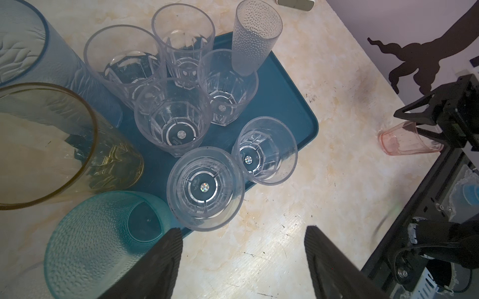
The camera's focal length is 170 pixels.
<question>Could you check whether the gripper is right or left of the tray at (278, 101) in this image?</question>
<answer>left</answer>
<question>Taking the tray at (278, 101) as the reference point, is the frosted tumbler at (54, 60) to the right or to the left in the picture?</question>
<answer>left</answer>
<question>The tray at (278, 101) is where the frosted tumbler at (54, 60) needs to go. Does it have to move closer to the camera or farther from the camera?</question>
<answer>farther</answer>
